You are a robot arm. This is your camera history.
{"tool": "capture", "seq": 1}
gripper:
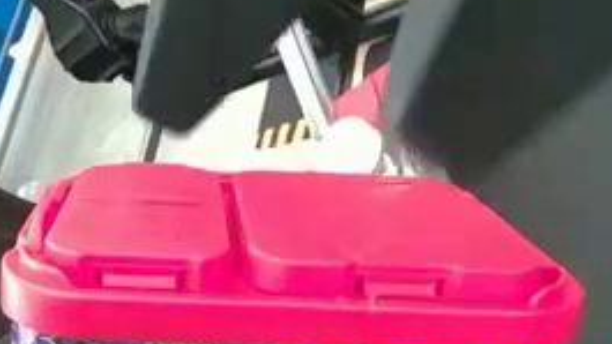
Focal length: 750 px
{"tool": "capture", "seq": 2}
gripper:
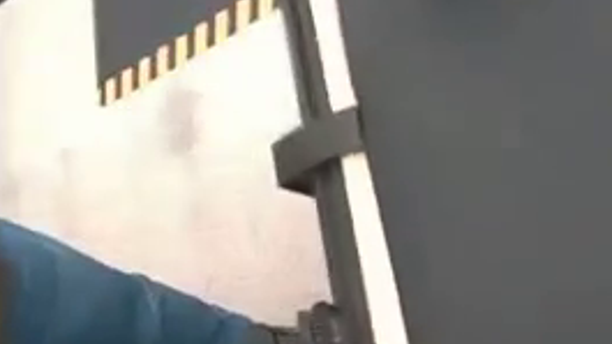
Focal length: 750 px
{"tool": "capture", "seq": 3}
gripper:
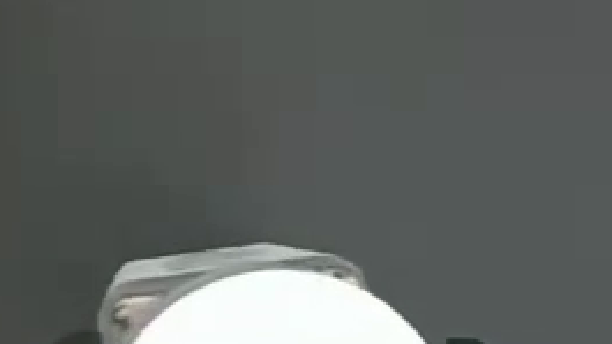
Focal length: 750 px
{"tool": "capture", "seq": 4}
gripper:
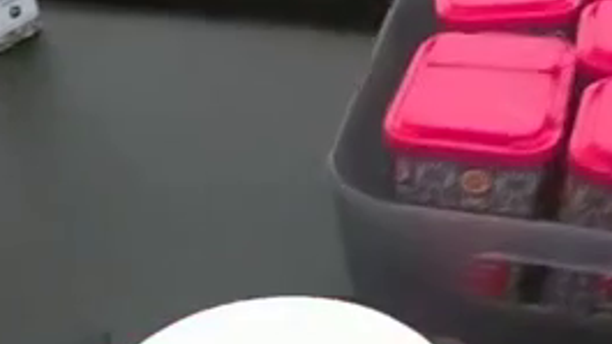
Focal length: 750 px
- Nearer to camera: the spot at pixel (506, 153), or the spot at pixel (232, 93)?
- The spot at pixel (506, 153).
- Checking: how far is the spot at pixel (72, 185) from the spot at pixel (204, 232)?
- 8.1cm.
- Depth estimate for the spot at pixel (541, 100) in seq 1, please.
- 7.2cm.
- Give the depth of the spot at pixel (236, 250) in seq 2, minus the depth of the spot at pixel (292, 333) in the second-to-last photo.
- 145.4cm.
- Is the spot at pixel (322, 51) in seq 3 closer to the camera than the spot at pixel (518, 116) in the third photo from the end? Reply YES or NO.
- YES.
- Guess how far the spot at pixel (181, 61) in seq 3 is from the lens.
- 19.4cm.
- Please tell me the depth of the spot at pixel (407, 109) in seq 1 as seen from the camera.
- 6.9cm.
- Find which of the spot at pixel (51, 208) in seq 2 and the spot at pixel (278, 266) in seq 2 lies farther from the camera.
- The spot at pixel (51, 208) in seq 2.
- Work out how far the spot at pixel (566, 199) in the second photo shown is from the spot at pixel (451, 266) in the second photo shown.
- 5.9cm.
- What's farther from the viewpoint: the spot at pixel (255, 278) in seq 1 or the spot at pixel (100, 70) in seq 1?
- The spot at pixel (100, 70) in seq 1.
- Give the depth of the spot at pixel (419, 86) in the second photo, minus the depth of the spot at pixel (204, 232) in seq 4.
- 6.5cm.
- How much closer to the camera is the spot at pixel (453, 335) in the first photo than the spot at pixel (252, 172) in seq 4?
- 28.2cm.
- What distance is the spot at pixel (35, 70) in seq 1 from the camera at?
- 358.0cm.
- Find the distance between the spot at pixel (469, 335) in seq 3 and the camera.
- 20.3cm.
